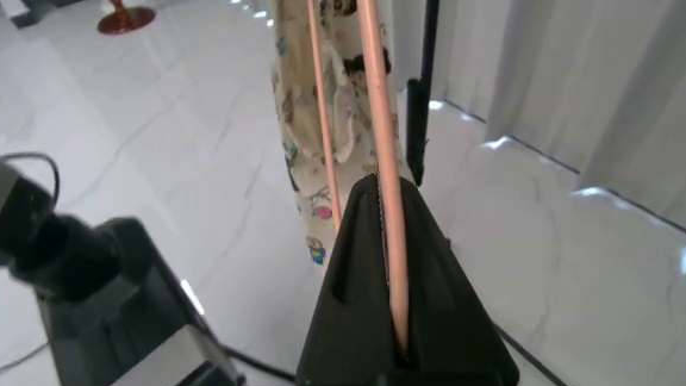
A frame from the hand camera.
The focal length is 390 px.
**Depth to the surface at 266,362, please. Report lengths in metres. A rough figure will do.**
1.1 m

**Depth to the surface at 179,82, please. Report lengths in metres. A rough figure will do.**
2.1 m

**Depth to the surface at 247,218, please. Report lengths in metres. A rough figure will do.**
1.5 m

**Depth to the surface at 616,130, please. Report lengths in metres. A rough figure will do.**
1.2 m

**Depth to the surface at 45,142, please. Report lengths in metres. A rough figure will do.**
1.8 m

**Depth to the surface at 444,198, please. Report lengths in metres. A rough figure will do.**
1.5 m

